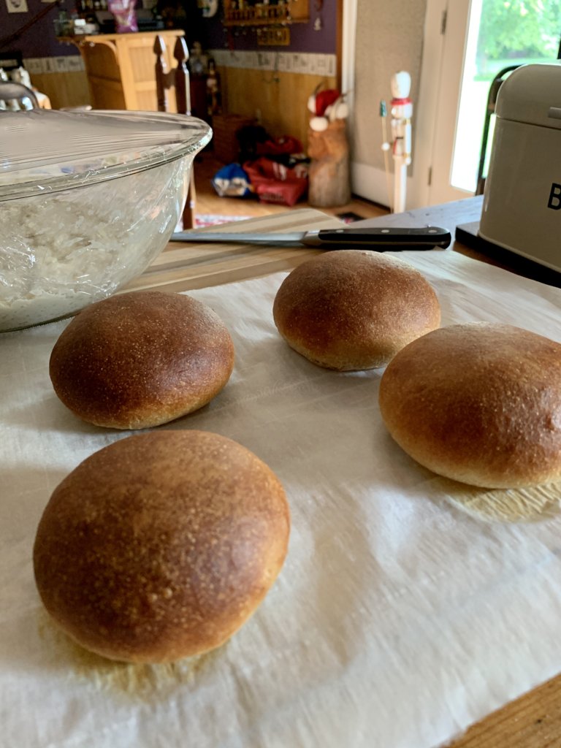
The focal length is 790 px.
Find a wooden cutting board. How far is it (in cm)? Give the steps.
Location: (231, 256)
Edges: (121, 290), (341, 221)
Apparent size = √((341 - 121)² + (290 - 221)²) = 231 px
Actual size ≈ 25.7 cm
Distance = focal length · actual size / apparent size = 790 · 25.7 / 231 = 87.9 cm
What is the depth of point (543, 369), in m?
0.591
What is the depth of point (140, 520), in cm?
52.0
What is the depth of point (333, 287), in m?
0.682
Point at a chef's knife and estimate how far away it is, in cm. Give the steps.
Location: (337, 237)
Edges: (170, 237), (451, 239)
Apparent size = √((451 - 170)² + (239 - 237)²) = 281 px
Actual size ≈ 30.6 cm
Distance = focal length · actual size / apparent size = 790 · 30.6 / 281 = 86.0 cm
